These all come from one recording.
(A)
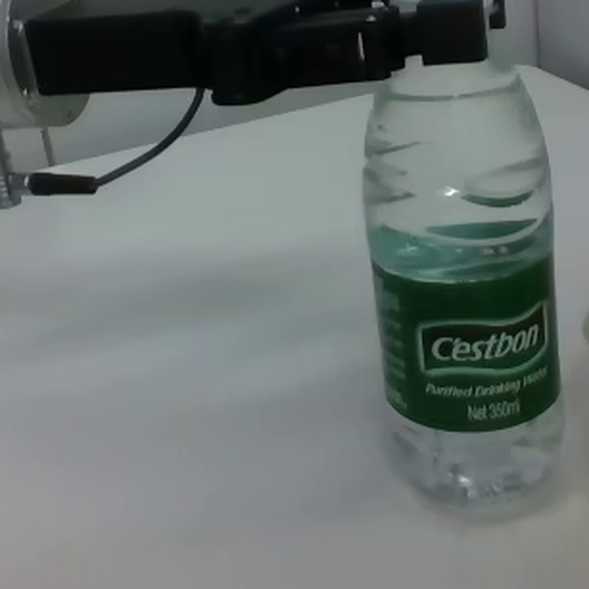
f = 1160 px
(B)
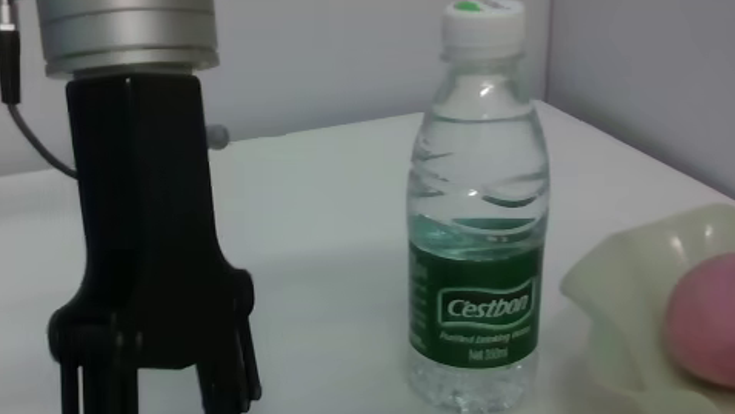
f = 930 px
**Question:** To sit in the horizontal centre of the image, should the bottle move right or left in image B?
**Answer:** left

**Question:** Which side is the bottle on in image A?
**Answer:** right

